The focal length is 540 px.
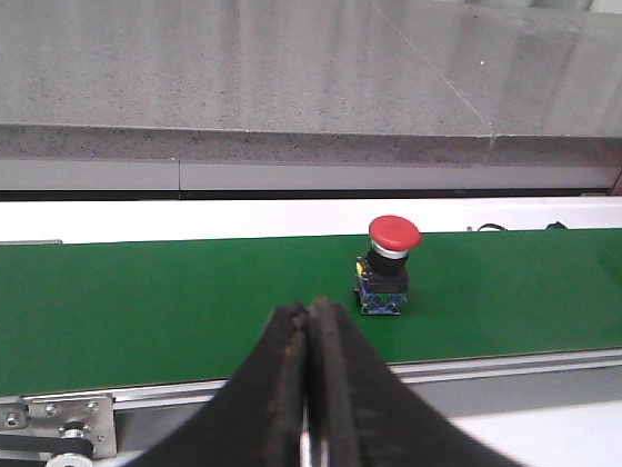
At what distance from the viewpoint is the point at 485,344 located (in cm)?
41.4

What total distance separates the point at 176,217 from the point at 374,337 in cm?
30.2

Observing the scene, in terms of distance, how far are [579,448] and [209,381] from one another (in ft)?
0.964

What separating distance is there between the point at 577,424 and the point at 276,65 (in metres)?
0.570

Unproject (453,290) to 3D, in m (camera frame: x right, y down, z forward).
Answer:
(0.119, 0.047, 0.457)

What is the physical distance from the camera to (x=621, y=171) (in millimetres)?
747

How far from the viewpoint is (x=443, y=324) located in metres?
0.425

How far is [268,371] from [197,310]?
33.1cm

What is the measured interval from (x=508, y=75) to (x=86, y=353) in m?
0.729

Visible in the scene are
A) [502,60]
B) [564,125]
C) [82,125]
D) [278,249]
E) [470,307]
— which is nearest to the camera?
[470,307]

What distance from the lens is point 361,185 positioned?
68.2 cm

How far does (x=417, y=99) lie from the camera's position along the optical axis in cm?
72.1

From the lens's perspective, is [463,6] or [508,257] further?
[463,6]

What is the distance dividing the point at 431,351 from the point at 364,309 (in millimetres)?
57

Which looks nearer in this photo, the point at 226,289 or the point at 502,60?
the point at 226,289

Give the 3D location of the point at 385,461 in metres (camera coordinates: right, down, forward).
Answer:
(0.009, 0.026, 0.064)

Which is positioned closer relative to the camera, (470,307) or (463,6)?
(470,307)

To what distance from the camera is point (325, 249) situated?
0.483 meters

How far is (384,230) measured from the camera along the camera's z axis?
1.298 feet

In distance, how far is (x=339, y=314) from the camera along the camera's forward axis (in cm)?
11.1

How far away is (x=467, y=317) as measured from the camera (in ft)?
1.424

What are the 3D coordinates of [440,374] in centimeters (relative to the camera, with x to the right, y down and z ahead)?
(9.5, 10.3, 40.6)

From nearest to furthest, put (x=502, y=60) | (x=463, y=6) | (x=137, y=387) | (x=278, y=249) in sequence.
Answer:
(x=137, y=387) → (x=278, y=249) → (x=502, y=60) → (x=463, y=6)
